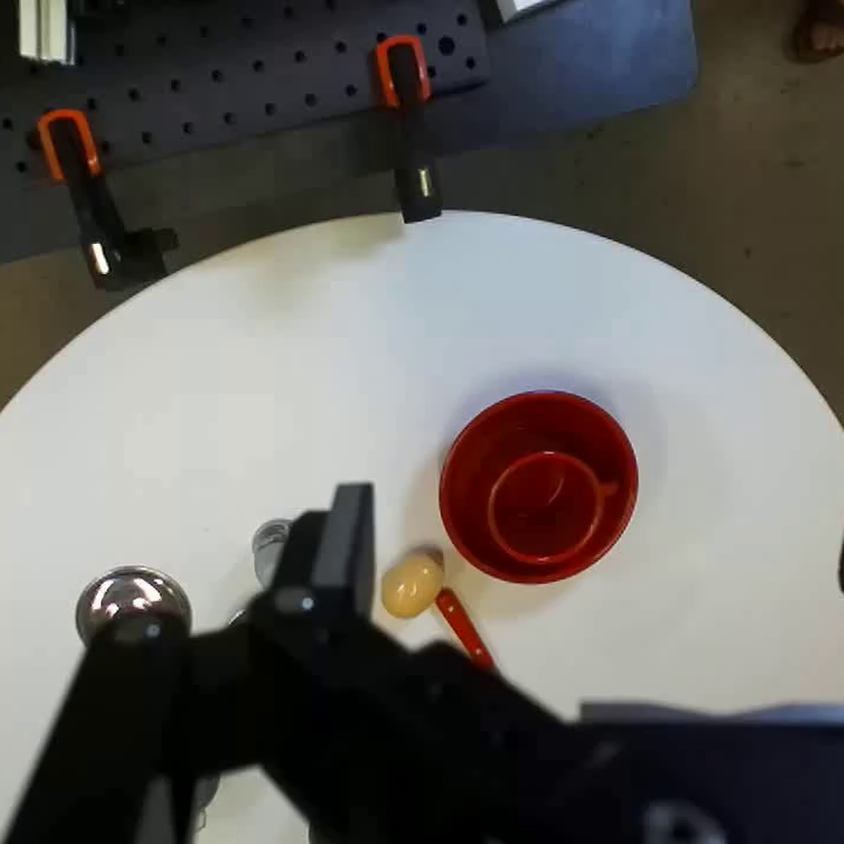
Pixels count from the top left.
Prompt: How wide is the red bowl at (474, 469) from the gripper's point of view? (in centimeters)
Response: 15.3

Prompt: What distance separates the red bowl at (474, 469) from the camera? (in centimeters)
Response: 66.3

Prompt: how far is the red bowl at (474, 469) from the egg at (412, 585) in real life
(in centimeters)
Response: 11.1

